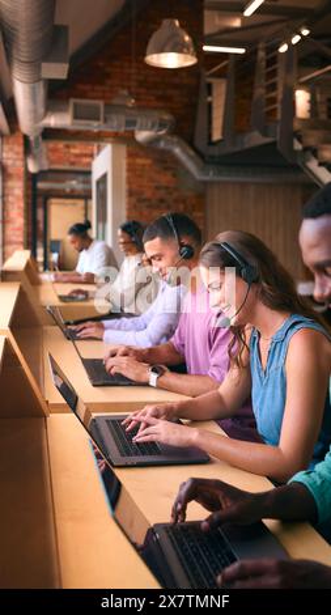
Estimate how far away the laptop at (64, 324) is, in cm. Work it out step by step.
Opposite edges: (49, 305), (75, 340)
Physical size ≈ 25.3 cm
Apparent size = √((75 - 49)² + (340 - 305)²) = 44 px
Focal length ≈ 730 px
Depth = focal length × physical size / apparent size = 730 × 25.3 / 44 = 419.8 cm
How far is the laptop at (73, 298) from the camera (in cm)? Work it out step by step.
Opposite edges: (58, 298), (88, 297)
Physical size ≈ 23.1 cm
Apparent size = √((88 - 58)² + (298 - 297)²) = 30 px
Depth = focal length × physical size / apparent size = 730 × 23.1 / 30 = 562.1 cm
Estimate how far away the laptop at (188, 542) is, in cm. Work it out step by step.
Opposite edges: (96, 463), (287, 554)
Physical size ≈ 37.9 cm
Apparent size = √((287 - 96)² + (554 - 463)²) = 212 px
Depth = focal length × physical size / apparent size = 730 × 37.9 / 212 = 130.5 cm
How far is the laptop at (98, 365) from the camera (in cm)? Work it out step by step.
Opposite edges: (72, 339), (138, 385)
Physical size ≈ 31.2 cm
Apparent size = √((138 - 72)² + (385 - 339)²) = 80 px
Depth = focal length × physical size / apparent size = 730 × 31.2 / 80 = 284.7 cm
